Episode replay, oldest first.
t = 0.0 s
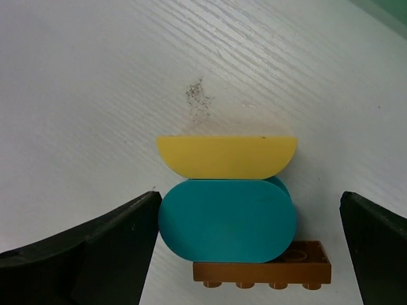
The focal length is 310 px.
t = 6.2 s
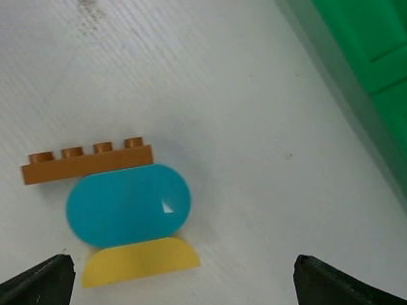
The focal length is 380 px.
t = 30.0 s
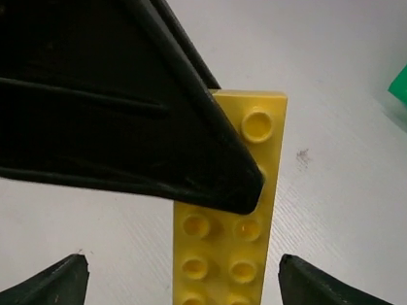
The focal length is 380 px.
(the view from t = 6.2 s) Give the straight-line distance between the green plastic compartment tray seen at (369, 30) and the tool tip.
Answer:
15.0 cm
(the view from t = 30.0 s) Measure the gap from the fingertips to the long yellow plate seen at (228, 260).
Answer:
2.8 cm
